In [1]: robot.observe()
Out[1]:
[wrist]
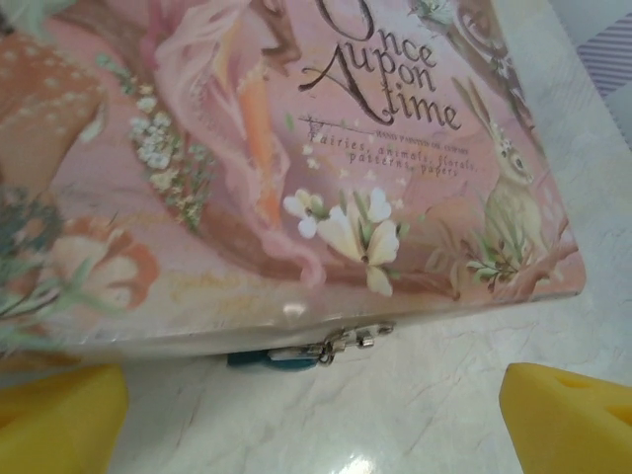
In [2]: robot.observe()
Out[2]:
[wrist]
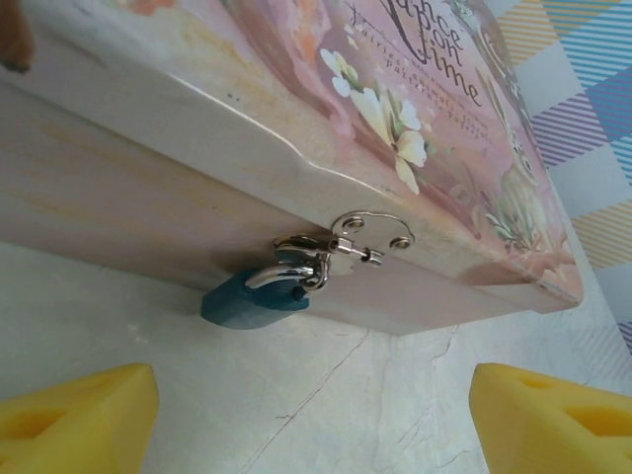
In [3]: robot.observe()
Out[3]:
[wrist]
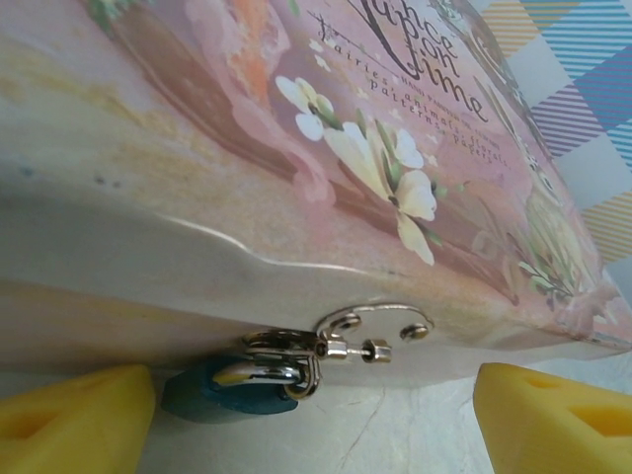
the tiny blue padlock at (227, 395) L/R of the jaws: left
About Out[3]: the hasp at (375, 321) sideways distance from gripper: 1.0 cm right
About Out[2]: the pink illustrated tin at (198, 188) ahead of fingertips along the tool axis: 0.9 cm
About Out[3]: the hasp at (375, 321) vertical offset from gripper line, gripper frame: 3.2 cm up
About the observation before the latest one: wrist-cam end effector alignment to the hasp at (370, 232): 1.3 cm right, then 3.4 cm up
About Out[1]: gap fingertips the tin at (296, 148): 6.0 cm
